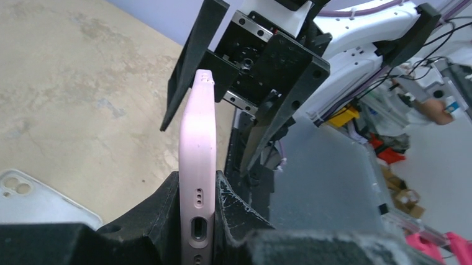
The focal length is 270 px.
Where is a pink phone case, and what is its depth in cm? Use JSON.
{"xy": [198, 121], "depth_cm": 9.3}
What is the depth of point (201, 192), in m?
0.091
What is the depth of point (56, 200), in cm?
37.4
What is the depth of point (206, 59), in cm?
26.3
